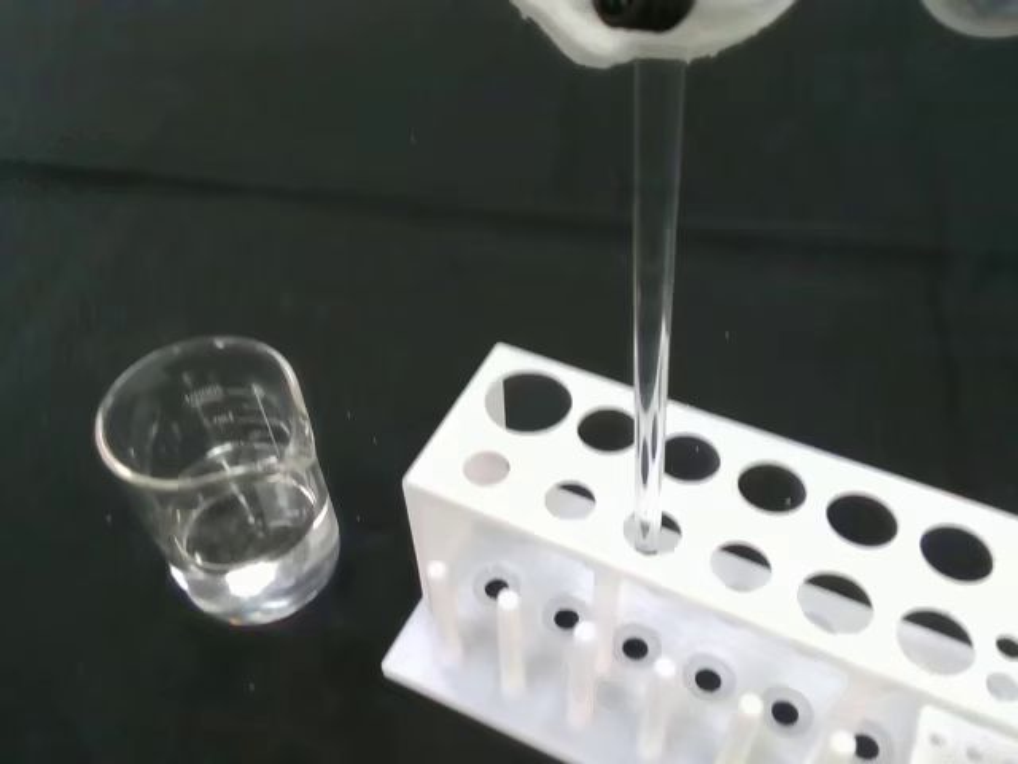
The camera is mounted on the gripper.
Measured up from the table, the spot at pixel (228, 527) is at 63 mm.
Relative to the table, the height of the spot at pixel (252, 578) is 31 mm.
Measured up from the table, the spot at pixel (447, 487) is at 89 mm.
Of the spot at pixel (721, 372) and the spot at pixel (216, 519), the spot at pixel (216, 519) is higher.
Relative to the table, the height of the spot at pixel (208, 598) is 16 mm.
